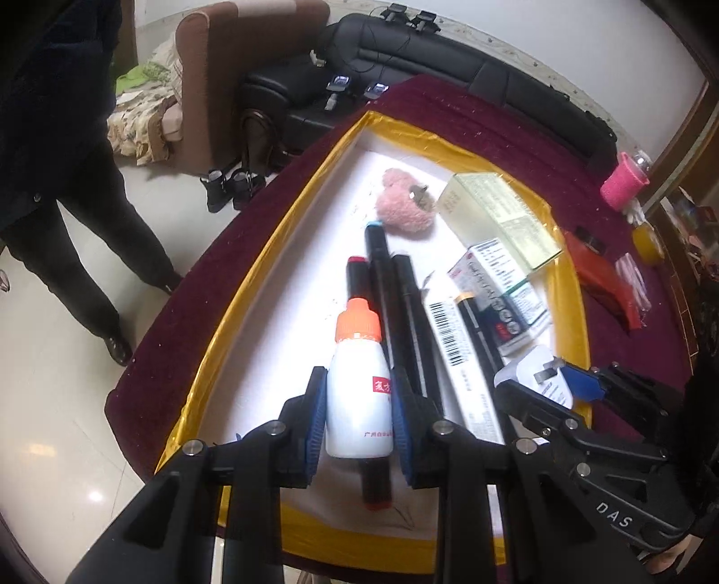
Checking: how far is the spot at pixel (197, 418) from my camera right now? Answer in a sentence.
The distance from the camera to the spot at pixel (197, 418) is 95 mm.

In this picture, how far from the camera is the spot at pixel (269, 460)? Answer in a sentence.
Relative to the camera, the spot at pixel (269, 460) sits at a depth of 64 mm.

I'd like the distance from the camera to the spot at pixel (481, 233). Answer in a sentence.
The camera is separated from the spot at pixel (481, 233) by 194 mm.

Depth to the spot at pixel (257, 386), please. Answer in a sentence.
The scene depth at the spot at pixel (257, 386) is 131 mm.

